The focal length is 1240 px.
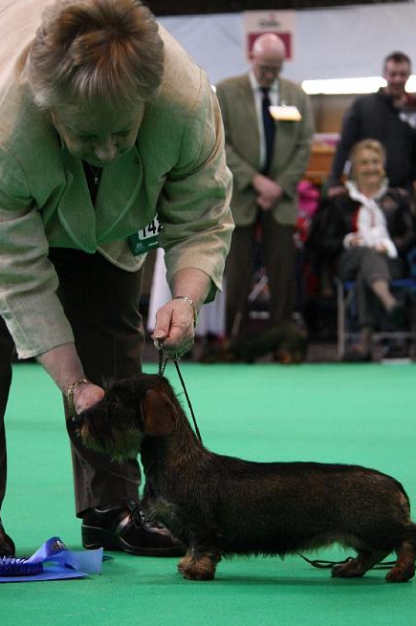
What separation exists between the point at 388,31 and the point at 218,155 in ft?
32.9

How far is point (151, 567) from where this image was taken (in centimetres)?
277

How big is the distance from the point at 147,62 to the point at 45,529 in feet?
4.69

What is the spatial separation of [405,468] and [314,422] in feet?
4.15

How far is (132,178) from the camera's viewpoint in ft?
8.34

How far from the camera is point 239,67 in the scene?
12153mm

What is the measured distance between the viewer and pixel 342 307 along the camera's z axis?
8.63 m

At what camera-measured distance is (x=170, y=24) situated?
12021 mm

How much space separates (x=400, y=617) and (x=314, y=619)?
155 millimetres

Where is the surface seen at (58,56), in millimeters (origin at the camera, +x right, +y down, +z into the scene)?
(-252, -434, 2098)

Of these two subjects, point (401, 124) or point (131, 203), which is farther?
point (401, 124)

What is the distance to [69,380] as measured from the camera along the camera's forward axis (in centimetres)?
249

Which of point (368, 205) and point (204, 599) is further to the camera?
point (368, 205)

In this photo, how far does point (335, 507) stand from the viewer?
8.32 ft

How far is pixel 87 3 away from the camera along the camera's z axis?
83.5 inches

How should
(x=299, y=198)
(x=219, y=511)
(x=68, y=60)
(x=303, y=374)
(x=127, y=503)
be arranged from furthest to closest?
1. (x=299, y=198)
2. (x=303, y=374)
3. (x=127, y=503)
4. (x=219, y=511)
5. (x=68, y=60)

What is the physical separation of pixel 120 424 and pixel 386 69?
21.6 ft

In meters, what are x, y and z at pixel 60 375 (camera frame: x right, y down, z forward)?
(-0.30, 0.12, 2.49)

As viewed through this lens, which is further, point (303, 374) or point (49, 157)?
point (303, 374)

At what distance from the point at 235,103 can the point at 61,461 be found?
434 centimetres

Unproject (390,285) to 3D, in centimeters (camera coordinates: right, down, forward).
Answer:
(125, -19, 851)

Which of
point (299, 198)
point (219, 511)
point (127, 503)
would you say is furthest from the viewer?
point (299, 198)

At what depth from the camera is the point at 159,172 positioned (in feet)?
8.22
